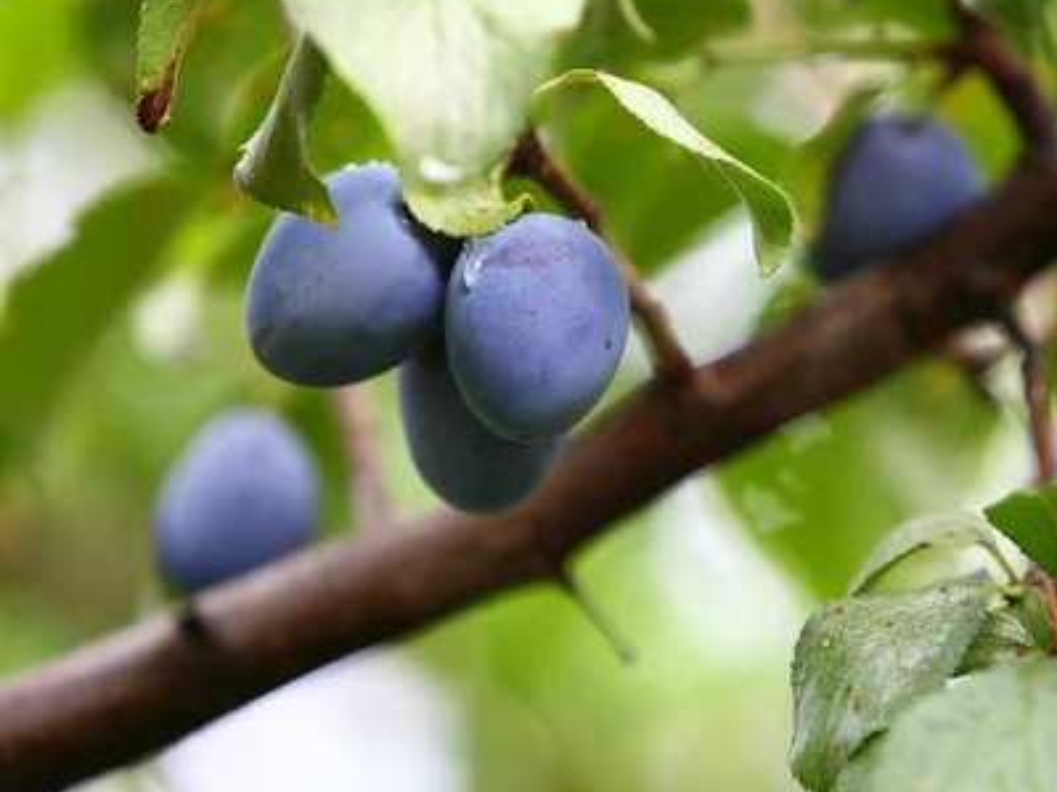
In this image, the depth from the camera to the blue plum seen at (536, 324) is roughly 0.42 meters.
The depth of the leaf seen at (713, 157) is 0.39 meters.
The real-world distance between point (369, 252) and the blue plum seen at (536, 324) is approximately 0.03 meters.
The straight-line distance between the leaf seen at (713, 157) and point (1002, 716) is 0.09 meters.
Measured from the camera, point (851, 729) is 0.41 meters away.
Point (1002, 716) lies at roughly 0.38 meters from the camera.
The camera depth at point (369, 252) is 0.42 meters.
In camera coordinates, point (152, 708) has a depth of 0.54 meters.
